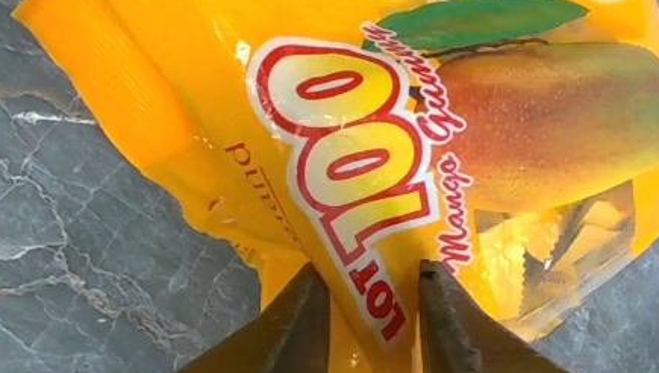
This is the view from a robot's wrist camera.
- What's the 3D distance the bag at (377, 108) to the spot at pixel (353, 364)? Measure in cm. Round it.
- 5 cm
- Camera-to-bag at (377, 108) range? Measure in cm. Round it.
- 13 cm
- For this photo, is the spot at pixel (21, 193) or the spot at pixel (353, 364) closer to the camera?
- the spot at pixel (353, 364)
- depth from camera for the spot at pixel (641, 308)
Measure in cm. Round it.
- 29 cm
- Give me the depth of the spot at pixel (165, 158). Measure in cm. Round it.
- 13 cm
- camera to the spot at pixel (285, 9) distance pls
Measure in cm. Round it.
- 13 cm
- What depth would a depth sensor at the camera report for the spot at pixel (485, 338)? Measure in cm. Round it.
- 9 cm
